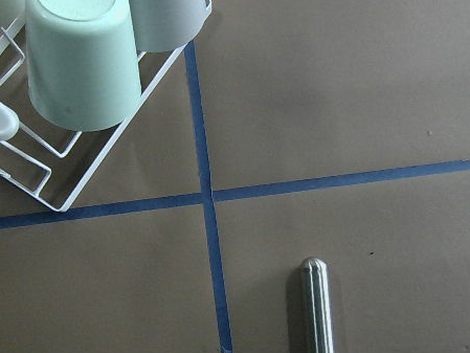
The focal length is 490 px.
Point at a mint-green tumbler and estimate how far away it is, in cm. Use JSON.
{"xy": [85, 87], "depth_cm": 30.0}
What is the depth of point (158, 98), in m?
0.429
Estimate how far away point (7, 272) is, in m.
0.405
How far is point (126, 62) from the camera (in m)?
0.306
